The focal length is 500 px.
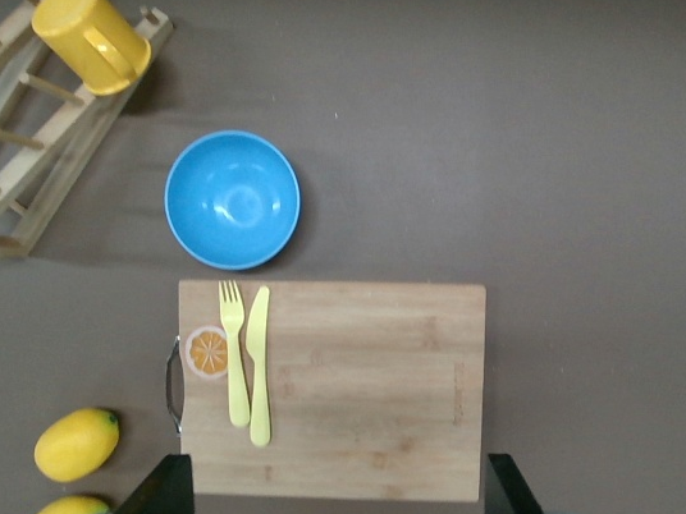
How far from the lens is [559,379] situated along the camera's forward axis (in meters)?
0.523

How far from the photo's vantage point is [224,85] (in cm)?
54.9

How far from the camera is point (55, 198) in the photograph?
0.550m

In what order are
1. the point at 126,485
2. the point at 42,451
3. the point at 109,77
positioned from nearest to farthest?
the point at 109,77 < the point at 42,451 < the point at 126,485

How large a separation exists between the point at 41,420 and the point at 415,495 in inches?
16.95

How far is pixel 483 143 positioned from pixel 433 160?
5.6 cm

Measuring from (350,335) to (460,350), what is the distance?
118 millimetres

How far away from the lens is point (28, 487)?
1.888 feet

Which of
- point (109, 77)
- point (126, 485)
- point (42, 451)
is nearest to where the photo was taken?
point (109, 77)

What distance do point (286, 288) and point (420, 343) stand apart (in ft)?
0.507

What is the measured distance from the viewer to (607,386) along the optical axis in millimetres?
519

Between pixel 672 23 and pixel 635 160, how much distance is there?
14.7cm

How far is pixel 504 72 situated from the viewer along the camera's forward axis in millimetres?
524

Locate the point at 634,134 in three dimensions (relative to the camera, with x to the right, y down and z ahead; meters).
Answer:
(0.310, -0.131, 0.514)

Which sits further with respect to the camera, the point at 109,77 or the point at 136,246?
the point at 136,246

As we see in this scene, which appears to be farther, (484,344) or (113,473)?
(113,473)

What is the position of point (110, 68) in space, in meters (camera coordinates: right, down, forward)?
(-0.211, -0.172, 0.469)

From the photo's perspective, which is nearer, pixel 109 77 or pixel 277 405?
pixel 109 77

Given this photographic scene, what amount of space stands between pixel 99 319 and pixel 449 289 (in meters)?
0.389

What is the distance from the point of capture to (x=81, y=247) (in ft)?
1.854

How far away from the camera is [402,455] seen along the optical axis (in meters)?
0.525

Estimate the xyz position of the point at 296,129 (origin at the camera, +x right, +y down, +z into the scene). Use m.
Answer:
(-0.050, -0.137, 0.544)

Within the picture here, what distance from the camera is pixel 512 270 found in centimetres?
52.7
